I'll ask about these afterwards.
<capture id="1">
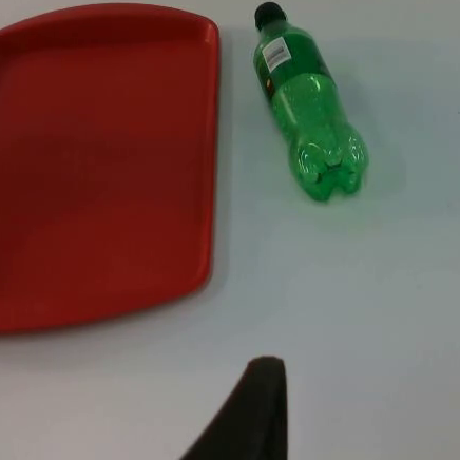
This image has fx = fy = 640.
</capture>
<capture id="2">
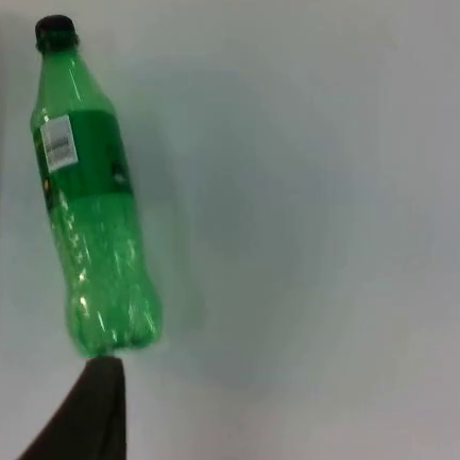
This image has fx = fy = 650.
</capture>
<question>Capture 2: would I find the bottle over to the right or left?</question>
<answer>Left</answer>
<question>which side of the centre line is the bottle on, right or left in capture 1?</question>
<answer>Right</answer>
